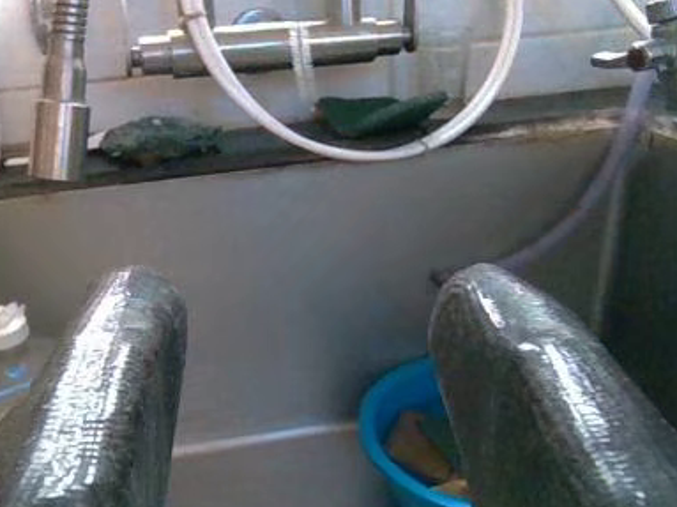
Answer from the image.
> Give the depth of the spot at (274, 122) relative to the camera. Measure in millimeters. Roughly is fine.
428 mm from the camera.
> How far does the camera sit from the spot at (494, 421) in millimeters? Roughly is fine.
81 mm from the camera.
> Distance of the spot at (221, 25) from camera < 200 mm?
No
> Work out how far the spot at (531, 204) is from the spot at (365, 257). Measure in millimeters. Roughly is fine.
127 mm
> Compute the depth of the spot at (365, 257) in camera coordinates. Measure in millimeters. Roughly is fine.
Close to 499 mm.
